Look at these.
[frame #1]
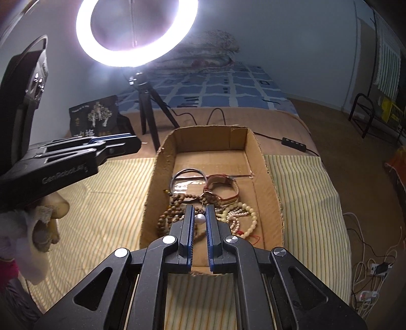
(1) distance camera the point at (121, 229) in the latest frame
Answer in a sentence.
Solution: From where the picture was taken, the point at (121, 229) in the latest frame is about 239 mm away.
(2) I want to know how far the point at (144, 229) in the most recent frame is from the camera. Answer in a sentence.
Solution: The depth of the point at (144, 229) in the most recent frame is 179 mm.
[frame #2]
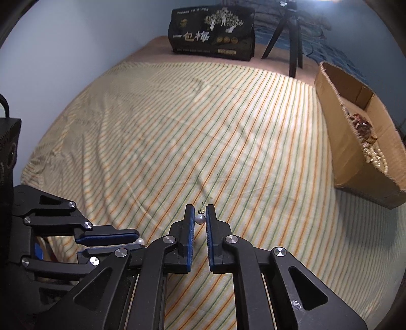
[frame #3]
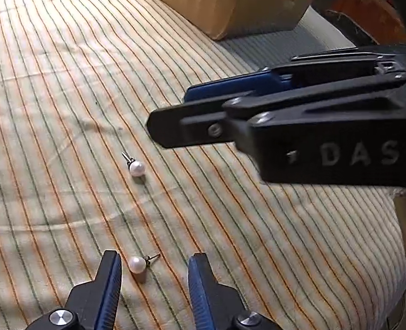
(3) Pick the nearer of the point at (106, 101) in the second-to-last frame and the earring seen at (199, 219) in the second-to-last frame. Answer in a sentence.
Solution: The point at (106, 101) in the second-to-last frame and the earring seen at (199, 219) in the second-to-last frame differ in depth, and the closer of them is the earring seen at (199, 219) in the second-to-last frame.
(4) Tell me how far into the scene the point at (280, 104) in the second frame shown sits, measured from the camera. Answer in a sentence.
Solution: From the lens, the point at (280, 104) in the second frame shown is about 206 mm away.
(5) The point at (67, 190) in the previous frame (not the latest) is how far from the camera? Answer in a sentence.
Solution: Looking through the camera, the point at (67, 190) in the previous frame (not the latest) is about 177 mm away.
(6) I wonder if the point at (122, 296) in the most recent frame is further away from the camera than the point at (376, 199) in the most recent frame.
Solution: No.
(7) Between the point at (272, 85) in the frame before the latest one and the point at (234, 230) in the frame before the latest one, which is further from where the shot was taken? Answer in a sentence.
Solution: Of the point at (234, 230) in the frame before the latest one and the point at (272, 85) in the frame before the latest one, the one with the larger depth is the point at (272, 85) in the frame before the latest one.
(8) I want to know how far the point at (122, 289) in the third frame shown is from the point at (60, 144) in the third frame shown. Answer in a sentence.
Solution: The distance from the point at (122, 289) in the third frame shown to the point at (60, 144) in the third frame shown is 89 mm.
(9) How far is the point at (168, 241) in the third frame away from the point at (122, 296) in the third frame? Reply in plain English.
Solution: Straight-line distance, the point at (168, 241) in the third frame to the point at (122, 296) in the third frame: 38 mm.
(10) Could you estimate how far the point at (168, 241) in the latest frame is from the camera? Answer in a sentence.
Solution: By my estimate, the point at (168, 241) in the latest frame is 150 mm from the camera.
